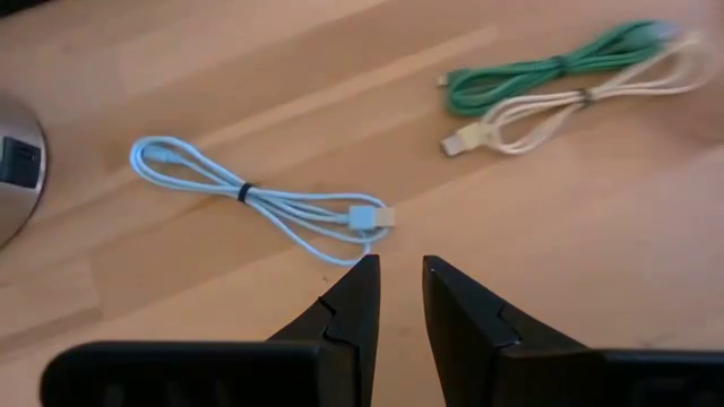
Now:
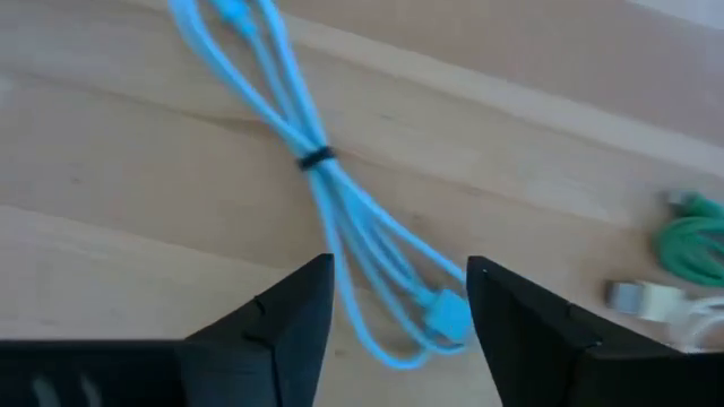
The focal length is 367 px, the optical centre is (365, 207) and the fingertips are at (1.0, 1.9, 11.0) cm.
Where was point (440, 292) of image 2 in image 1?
[349, 210]
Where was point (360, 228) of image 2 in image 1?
[289, 208]
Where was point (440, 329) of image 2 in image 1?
[360, 227]
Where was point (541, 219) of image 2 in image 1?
[378, 140]
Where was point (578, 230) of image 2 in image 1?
[402, 131]
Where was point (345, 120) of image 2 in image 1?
[250, 164]
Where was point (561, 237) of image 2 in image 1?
[396, 141]
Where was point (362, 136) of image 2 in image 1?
[261, 166]
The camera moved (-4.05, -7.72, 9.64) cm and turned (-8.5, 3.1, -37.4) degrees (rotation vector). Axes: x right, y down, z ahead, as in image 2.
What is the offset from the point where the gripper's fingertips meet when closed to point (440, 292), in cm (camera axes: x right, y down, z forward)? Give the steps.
Same point in image 1: (349, 210)
Lens distortion: small
With the camera's turn undone = (349, 210) rotated by (8.5, -3.1, 37.4) degrees = (349, 142)
Parallax in y = 142 - 292 = -150 px
Pixels from centre = 142 - 207 = -65 px
Depth = (focal length * move down - pixels from centre * move ahead) / parallax = (367 * (-7.72) - (-65) * 9.64) / (-150) = (-2833.24 - (-626.6)) / (-150) = -2206.64 / (-150) = 14.7 cm
Right of the camera = (x - centre x) * depth / focal length = (440 - 365) * 14.7 / 367 = 3.0 cm
Down from the camera = (y - centre y) * depth / focal length = (292 - 207) * 14.7 / 367 = 3.4 cm
From the fingertips = (right, down, depth) - fingertips = (3.0, 3.4, 14.7) - (1.0, 1.9, 11.0) = (2.0, 1.5, 3.7) cm
Would the fingertips close on that exact spot? no
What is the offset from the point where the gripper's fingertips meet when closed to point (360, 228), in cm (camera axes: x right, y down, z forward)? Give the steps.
Same point in image 1: (289, 208)
Lens distortion: small
With the camera's turn undone = (289, 208) rotated by (8.5, -3.1, 37.4) degrees = (301, 102)
Parallax in y = 102 - 228 = -126 px
Pixels from centre = 102 - 207 = -105 px
Depth = (focal length * move down - pixels from centre * move ahead) / parallax = (367 * (-7.72) - (-105) * 9.64) / (-126) = (-2833.24 - (-1012.2)) / (-126) = -1821.04 / (-126) = 14.5 cm
Right of the camera = (x - centre x) * depth / focal length = (360 - 365) * 14.5 / 367 = -0.2 cm
Down from the camera = (y - centre y) * depth / focal length = (228 - 207) * 14.5 / 367 = 0.8 cm
From the fingertips = (right, down, depth) - fingertips = (-0.2, 0.8, 14.5) - (1.0, 1.9, 11.0) = (-1.2, -1.1, 3.5) cm
Would the fingertips close on that exact spot? no
